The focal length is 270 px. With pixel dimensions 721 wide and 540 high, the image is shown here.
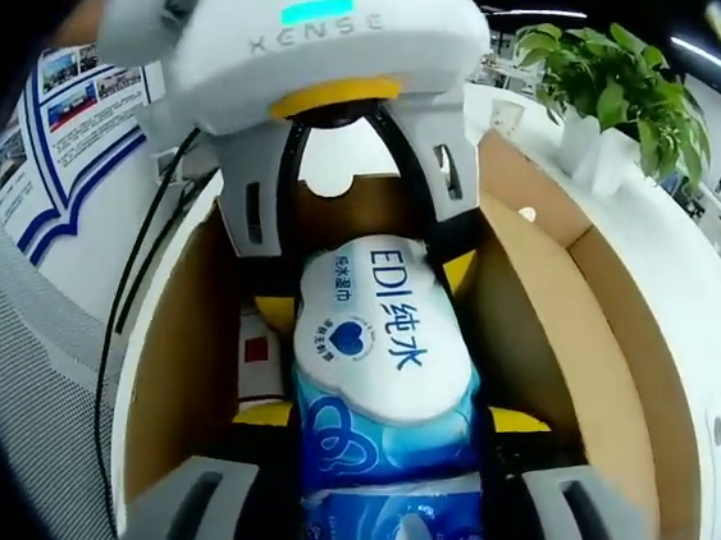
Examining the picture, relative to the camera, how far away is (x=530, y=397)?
3.08 inches

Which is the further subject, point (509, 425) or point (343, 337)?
point (343, 337)

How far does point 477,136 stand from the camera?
452 millimetres

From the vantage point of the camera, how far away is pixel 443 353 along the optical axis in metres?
0.10

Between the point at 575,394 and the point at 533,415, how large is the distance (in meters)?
0.02

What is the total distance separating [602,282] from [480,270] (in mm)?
147

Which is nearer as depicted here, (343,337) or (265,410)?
(265,410)

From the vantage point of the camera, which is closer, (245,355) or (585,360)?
(585,360)

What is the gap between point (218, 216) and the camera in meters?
0.15

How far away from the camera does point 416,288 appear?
0.13 meters

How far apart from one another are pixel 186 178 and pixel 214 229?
1.54 meters

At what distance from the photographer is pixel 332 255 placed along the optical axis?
15.0cm

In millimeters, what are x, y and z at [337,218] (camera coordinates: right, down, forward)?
(-15, -32, 166)

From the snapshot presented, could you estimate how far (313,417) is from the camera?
3.79 inches

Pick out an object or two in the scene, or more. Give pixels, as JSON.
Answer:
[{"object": "green potted plant", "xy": [615, 86]}]

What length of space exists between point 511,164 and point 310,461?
19.9 centimetres

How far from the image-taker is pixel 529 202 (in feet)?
0.55

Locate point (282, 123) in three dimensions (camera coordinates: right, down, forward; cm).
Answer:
(-2.9, -5.2, 8.4)
